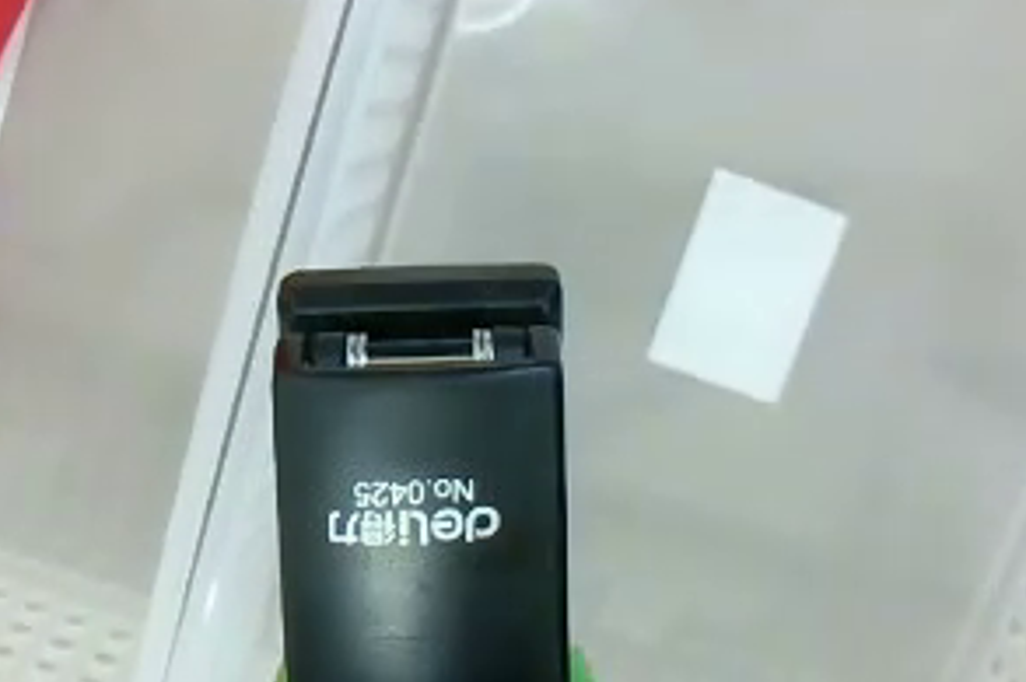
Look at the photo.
Input: Does the white label near (761, 243) measure less than 2 cm from side to side?
A: No B: Yes
Output: A
Input: how far away is the white label near (761, 243) from the camera in this shot
A: 15.6 cm B: 30.4 cm C: 8.0 cm
Output: B
